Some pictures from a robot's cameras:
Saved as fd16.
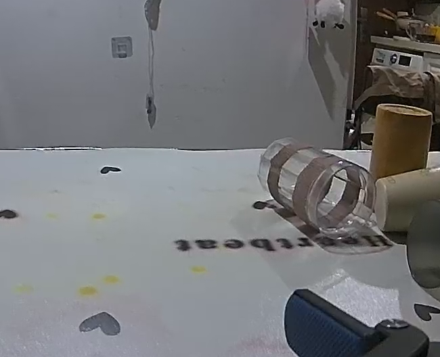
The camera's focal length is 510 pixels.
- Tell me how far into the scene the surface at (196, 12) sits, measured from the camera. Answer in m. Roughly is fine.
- 1.3 m
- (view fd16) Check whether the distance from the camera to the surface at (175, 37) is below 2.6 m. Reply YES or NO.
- YES
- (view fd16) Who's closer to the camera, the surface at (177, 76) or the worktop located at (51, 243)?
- the worktop located at (51, 243)
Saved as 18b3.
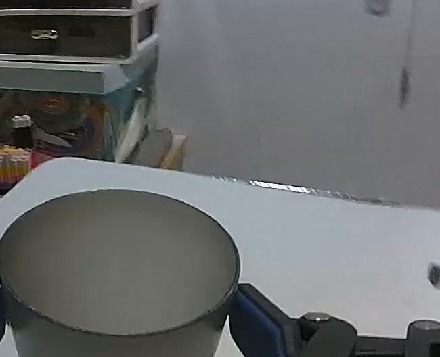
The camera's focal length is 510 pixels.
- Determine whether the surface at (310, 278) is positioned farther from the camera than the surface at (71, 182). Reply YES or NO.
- NO
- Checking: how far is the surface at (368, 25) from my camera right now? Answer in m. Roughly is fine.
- 1.0 m
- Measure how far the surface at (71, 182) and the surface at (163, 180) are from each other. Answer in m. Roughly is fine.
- 0.1 m
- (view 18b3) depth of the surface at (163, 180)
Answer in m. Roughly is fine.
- 0.5 m
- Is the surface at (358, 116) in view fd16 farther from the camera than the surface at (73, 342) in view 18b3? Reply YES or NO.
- YES
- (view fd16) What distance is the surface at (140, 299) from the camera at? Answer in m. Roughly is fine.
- 0.4 m
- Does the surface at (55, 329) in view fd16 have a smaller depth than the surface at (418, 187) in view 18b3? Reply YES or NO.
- YES
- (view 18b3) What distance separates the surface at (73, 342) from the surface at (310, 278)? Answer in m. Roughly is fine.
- 0.3 m
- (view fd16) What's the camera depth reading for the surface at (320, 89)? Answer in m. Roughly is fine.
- 1.4 m
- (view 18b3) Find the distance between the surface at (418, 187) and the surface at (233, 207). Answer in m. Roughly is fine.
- 0.8 m
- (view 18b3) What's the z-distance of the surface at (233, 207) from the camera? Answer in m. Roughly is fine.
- 0.5 m
